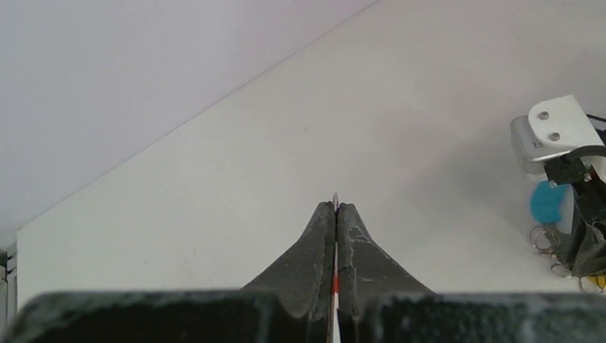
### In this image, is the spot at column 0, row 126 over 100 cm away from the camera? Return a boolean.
False

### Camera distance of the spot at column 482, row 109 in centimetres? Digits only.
52.4

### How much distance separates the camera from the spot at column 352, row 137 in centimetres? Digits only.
57.5

